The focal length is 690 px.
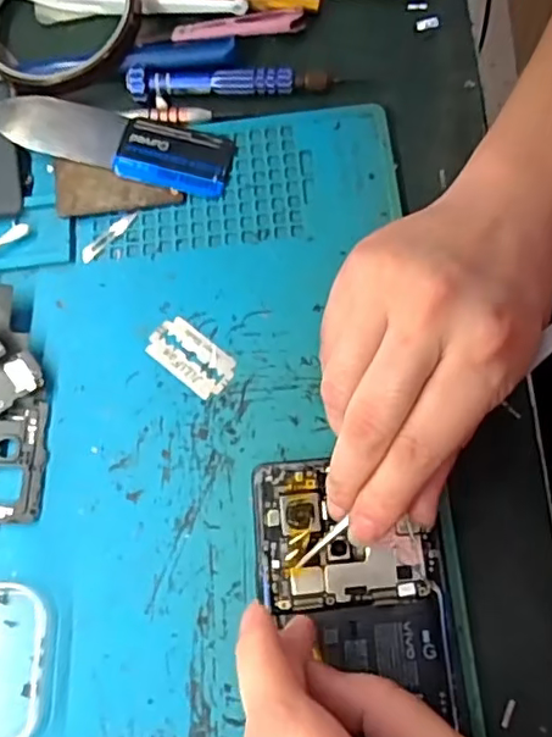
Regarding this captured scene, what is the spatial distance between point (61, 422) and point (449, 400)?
179mm

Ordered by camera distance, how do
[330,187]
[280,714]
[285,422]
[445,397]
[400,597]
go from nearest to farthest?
[280,714], [445,397], [400,597], [285,422], [330,187]

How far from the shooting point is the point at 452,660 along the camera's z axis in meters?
0.265

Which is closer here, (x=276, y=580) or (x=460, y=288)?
(x=460, y=288)

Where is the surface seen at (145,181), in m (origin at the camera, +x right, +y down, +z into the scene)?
(-0.064, -0.093, 0.343)

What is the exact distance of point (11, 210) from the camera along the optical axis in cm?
34.8

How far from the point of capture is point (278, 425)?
0.305 meters

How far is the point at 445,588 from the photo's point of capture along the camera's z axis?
0.273m

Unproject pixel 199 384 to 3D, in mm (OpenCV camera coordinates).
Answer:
(-34, 7, 314)

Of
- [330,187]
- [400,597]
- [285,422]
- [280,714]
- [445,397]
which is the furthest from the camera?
[330,187]

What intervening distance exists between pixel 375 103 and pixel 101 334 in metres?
0.179

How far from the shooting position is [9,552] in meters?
0.301

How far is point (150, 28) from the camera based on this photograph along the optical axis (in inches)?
14.95

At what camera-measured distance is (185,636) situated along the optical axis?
284mm

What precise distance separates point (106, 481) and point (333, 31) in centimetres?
25.7

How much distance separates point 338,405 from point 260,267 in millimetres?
107

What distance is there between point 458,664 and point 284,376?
0.138m

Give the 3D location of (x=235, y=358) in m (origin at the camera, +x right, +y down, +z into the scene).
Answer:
(-0.018, -0.005, 0.316)

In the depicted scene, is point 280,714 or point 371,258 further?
point 371,258

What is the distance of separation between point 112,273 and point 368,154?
5.45 inches

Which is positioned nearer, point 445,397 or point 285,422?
point 445,397

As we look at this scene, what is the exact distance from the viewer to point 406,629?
267 mm

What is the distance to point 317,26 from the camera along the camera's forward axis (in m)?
0.363
